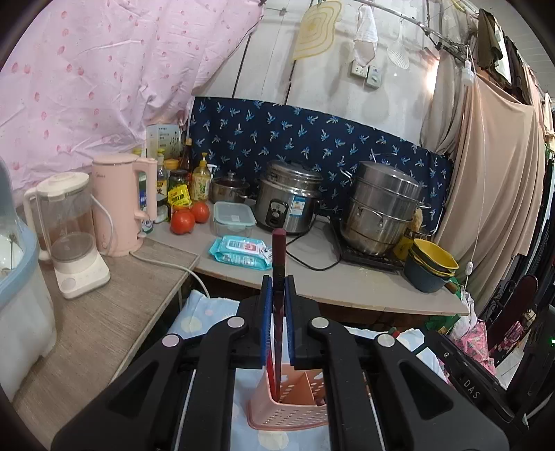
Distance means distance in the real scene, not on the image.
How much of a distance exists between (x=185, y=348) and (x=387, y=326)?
91.9 centimetres

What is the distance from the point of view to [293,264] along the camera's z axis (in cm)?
66.8

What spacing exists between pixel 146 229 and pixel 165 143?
0.453m

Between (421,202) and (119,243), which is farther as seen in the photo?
(421,202)

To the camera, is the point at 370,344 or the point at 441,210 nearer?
the point at 370,344

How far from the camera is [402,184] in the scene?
61.7 centimetres

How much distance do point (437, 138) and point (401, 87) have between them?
13.86 inches

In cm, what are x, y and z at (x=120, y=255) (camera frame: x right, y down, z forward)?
(-40.3, 7.9, 43.4)

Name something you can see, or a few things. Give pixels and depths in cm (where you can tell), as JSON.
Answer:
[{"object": "pink kettle", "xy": [120, 205], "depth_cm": 39.4}, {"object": "pink basket", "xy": [291, 413]}, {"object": "steel steamer", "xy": [382, 205], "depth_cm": 66.2}, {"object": "counter", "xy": [347, 281], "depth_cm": 64.1}, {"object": "blender", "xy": [69, 229]}, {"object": "rice cooker", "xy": [288, 198], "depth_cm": 76.1}]

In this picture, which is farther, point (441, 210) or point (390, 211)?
point (441, 210)

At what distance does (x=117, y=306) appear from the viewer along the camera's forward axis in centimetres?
30.9

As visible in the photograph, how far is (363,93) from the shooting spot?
3.004 feet

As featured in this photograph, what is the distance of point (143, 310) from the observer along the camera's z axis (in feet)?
1.077

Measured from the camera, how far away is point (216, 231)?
71.2 centimetres

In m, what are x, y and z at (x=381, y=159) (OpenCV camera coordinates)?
(0.510, -0.325, 0.936)

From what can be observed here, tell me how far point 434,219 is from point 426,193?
0.147 meters

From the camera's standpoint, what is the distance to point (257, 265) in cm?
59.6

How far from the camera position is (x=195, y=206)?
29.19 inches
